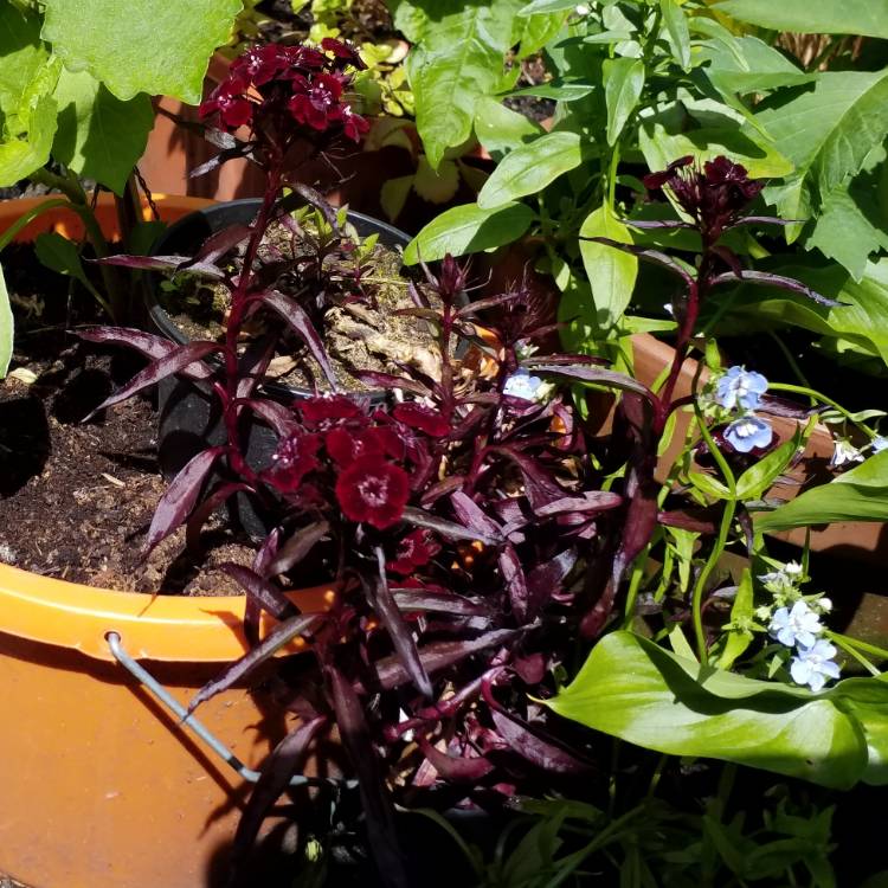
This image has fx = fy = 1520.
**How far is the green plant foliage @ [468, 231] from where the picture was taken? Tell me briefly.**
Somewhere near 37.4 inches.

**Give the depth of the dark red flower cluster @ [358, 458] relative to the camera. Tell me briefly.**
Roughly 27.9 inches.

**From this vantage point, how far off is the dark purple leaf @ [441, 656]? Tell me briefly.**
Around 31.0 inches.

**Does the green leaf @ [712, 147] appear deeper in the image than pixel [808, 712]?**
yep

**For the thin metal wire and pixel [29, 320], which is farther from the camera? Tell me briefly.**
Pixel [29, 320], it's more distant.

